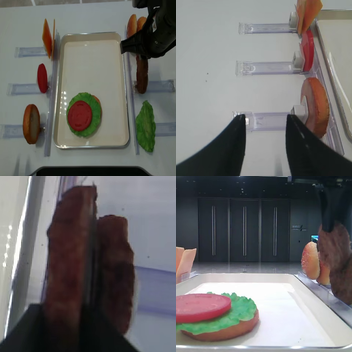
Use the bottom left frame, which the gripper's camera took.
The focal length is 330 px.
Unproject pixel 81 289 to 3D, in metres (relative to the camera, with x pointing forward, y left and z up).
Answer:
(0.105, 0.002, -0.008)

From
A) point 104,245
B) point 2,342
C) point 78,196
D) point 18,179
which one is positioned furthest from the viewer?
point 18,179

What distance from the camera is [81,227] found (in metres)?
0.107

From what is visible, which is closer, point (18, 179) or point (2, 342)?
point (2, 342)

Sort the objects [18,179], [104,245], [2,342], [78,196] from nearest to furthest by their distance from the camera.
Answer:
1. [2,342]
2. [78,196]
3. [104,245]
4. [18,179]

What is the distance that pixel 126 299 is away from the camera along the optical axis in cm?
15.6

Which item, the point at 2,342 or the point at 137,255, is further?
the point at 137,255

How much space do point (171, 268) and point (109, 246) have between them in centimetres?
10.6

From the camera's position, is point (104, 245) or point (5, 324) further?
point (5, 324)

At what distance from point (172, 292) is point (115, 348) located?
17.6 cm

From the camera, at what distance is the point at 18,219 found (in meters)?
0.238

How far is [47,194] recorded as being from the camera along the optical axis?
0.239m

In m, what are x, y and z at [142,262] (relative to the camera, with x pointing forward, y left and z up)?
(0.250, -0.041, 0.001)

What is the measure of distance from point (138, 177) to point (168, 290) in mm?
87

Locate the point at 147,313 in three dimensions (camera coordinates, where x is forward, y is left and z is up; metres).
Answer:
(0.255, -0.045, -0.037)

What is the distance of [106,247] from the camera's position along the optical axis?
0.529 feet

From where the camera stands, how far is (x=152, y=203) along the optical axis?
0.246 m

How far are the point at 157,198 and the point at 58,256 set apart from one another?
159mm

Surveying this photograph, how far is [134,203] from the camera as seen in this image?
0.804 feet

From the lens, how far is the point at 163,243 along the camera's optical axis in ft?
0.821

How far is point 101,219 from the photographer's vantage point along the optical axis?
0.189 m

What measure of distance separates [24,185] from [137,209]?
3.33 inches
